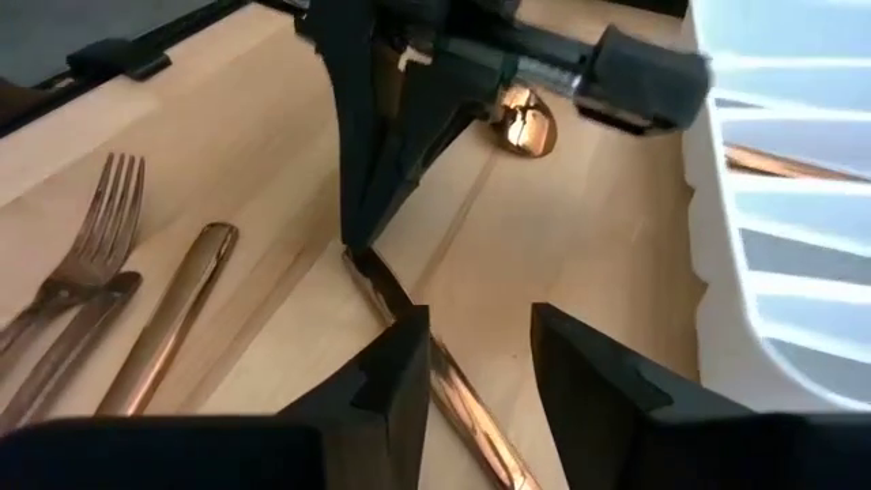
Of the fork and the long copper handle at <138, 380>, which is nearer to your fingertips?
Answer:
long copper handle
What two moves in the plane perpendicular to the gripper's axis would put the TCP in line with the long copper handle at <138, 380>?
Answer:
11.0 cm to the left; 3.6 cm down
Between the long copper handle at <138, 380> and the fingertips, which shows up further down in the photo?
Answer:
the long copper handle at <138, 380>
